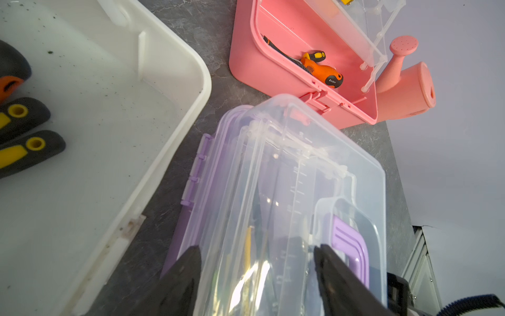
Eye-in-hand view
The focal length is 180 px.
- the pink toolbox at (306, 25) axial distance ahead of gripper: 31 centimeters.
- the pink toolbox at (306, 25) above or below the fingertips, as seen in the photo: Above.
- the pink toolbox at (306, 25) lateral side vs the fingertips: Right.
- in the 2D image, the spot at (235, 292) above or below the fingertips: Below.
